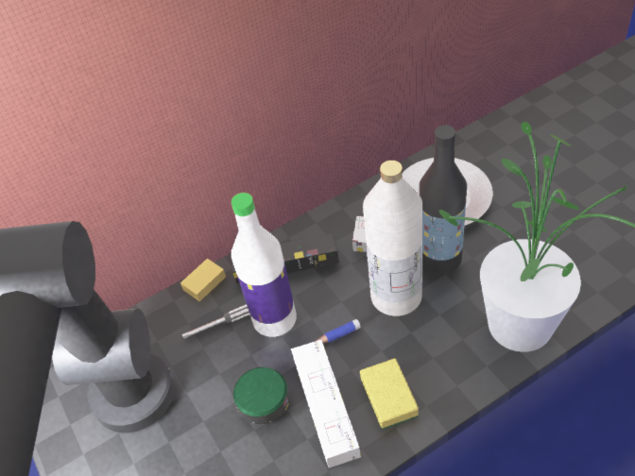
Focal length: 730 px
How far is the box at (x=326, y=404) from me, looking through this camera? Use centimeters. Return JSON.
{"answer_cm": 111}
How far is the bottle at (x=261, y=272) from me, looking through this camera? Use centimeters. Return JSON.
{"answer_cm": 110}
How far is the spot at pixel (x=232, y=150) from me, looking through this camera? Use centimeters. Return JSON.
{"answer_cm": 170}
How far is the spot at pixel (x=541, y=380) from me, looking through this camera? Use centimeters. Return JSON.
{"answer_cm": 198}
How far is the can at (x=261, y=395) from me, looking through this camera? Use centimeters. Return JSON.
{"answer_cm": 113}
How far is the block at (x=203, y=280) from me, looking through this camera? Use centimeters. Return JSON.
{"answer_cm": 130}
